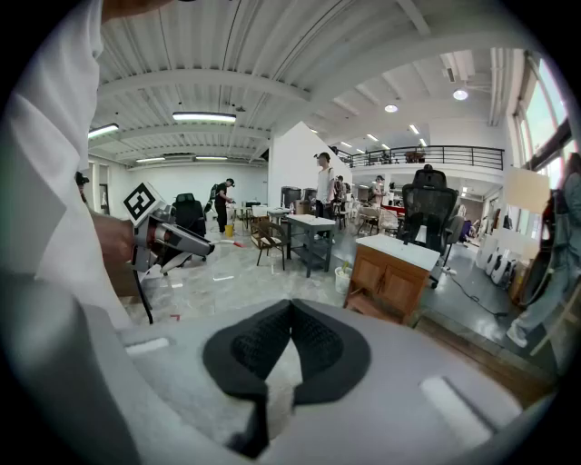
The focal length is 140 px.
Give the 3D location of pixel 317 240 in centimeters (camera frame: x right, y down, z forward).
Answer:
(39.4, 11.5, 207.6)

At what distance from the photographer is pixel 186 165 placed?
431.1 cm

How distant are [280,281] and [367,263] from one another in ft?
3.769

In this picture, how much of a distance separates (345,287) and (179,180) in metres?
6.341

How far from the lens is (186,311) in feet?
3.595

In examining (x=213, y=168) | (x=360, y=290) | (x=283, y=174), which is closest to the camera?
(x=360, y=290)

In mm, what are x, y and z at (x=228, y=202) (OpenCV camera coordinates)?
(-1896, -920, 3838)

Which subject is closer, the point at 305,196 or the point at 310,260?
the point at 310,260

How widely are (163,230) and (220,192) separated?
422.2 centimetres

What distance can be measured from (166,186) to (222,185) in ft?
9.188

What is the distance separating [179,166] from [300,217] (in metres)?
5.514

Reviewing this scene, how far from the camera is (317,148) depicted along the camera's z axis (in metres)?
4.162

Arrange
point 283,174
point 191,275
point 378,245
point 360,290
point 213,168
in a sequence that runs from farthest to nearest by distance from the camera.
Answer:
point 213,168
point 283,174
point 191,275
point 360,290
point 378,245

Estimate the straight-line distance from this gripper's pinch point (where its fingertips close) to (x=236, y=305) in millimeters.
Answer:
1518

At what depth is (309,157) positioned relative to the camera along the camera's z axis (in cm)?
398.9

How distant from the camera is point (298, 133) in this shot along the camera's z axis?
3587 millimetres

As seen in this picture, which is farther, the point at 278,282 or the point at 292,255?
the point at 292,255

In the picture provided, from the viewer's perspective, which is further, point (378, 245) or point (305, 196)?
point (305, 196)

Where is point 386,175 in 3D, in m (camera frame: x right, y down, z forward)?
(4.618, -2.786, 5.628)

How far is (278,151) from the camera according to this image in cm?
330.6

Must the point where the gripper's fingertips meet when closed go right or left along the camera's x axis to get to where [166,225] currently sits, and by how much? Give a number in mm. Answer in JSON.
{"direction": "left", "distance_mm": 220}

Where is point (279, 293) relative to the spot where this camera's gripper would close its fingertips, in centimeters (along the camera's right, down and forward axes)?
(-14.1, 67.5, 144.1)

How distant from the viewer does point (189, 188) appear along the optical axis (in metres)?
4.494

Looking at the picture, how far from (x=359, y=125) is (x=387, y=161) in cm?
242.1

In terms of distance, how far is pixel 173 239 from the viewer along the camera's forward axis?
202 millimetres

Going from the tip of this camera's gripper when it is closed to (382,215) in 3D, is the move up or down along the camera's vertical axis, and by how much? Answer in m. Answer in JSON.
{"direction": "up", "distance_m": 0.390}

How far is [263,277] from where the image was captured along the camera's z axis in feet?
6.084
